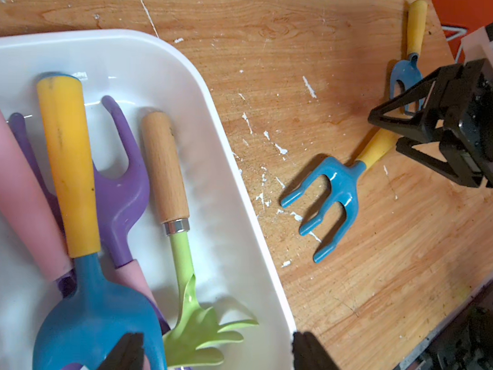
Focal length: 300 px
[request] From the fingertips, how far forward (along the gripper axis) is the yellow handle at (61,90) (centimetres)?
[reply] 11.7 centimetres
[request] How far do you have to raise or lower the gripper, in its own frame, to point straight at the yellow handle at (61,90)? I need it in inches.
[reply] Up by 1.9 inches
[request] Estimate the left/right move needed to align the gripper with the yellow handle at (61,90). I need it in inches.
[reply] Left by 3.5 inches
